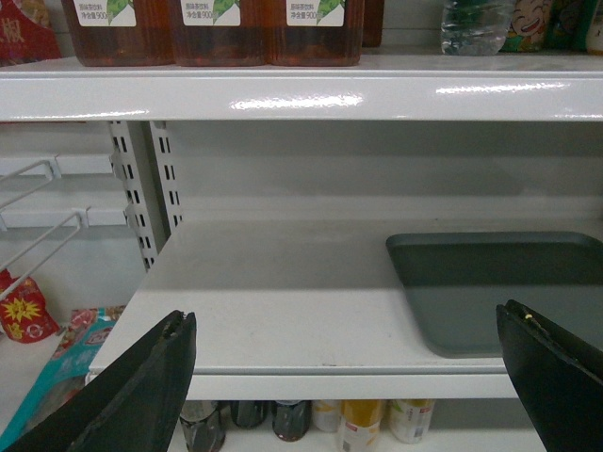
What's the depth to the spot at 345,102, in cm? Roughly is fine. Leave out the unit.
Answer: 26
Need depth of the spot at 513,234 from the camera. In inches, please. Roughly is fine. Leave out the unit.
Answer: 25
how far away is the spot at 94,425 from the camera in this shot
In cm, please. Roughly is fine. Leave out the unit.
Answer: 6
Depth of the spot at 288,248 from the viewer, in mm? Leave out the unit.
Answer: 611
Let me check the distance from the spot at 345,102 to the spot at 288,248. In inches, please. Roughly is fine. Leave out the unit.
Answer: 15
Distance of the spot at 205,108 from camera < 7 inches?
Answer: No.
